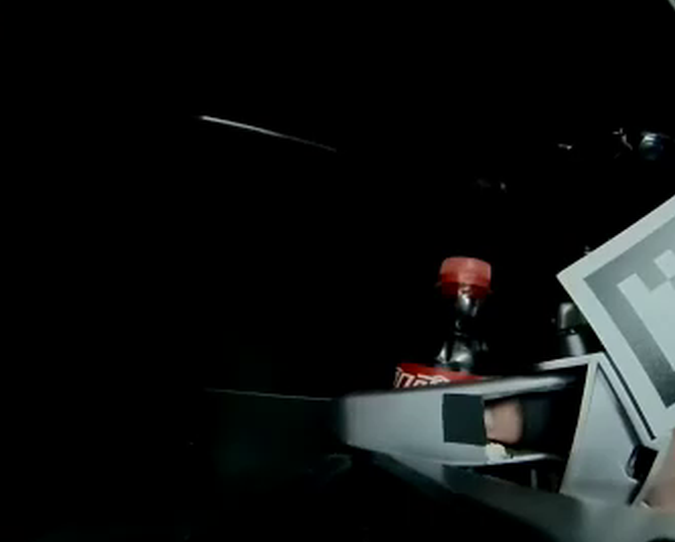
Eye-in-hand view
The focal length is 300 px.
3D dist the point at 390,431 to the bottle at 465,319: 7 cm.
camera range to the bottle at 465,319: 15 cm.
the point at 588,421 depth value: 7 cm.
